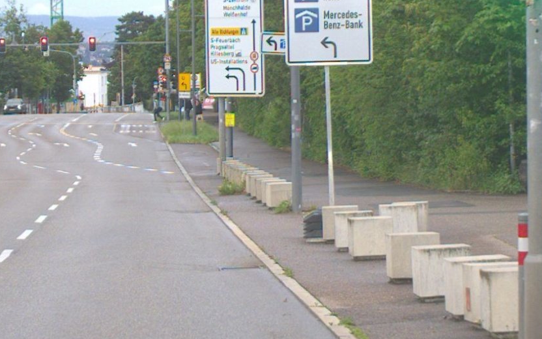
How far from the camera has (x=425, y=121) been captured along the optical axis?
53904mm

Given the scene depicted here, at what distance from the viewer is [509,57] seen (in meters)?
48.3

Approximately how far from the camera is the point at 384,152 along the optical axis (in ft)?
201

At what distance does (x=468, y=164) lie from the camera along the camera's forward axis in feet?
158

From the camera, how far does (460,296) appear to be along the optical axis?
2061cm

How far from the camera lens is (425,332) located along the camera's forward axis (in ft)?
58.1

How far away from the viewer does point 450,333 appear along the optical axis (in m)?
17.5
